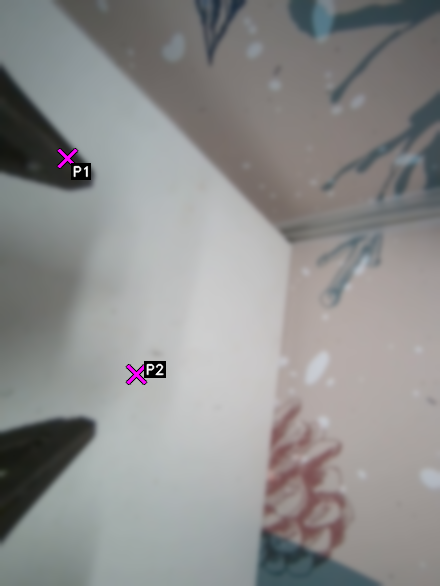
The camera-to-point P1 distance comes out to 8.0 cm.
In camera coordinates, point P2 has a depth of 22.1 cm.
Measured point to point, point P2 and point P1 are 18.5 cm apart.
